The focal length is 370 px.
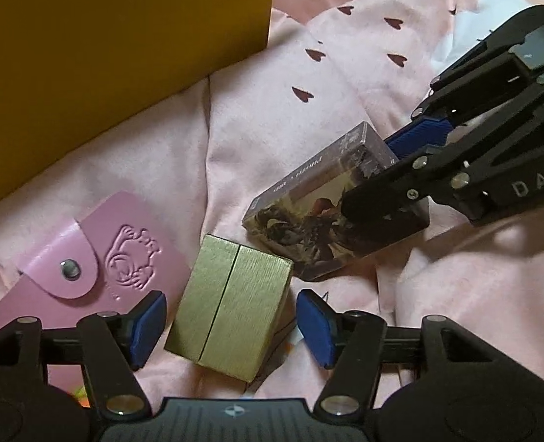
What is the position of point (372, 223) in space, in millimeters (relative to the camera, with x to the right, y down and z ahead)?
(47, 1, 166)

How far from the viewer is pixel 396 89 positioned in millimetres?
245

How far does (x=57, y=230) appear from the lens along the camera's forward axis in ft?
0.521

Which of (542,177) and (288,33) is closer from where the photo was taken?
(542,177)

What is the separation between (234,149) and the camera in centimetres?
22.4

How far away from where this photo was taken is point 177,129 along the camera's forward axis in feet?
0.713

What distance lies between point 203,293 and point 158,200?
0.069 metres

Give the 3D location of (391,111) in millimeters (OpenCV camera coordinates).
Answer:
(87, -77, 245)

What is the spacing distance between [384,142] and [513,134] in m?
0.076

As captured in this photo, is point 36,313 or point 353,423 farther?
point 36,313

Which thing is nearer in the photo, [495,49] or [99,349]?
[99,349]

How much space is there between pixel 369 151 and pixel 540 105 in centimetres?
7.9

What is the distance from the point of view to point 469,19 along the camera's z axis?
22.5 centimetres

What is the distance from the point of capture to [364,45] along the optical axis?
0.252m

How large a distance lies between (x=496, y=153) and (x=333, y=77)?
159mm

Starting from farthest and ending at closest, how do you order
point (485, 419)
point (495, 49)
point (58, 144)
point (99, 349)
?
point (58, 144)
point (495, 49)
point (99, 349)
point (485, 419)

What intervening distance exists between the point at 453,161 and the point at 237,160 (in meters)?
0.139

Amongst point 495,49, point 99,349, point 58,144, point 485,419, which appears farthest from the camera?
point 58,144

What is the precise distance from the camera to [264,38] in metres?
0.259

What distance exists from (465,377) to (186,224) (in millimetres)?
176

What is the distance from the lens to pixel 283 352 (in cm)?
17.9

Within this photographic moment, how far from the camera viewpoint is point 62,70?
0.149 meters

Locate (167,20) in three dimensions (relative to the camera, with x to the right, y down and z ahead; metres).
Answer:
(-0.057, -0.115, 0.180)
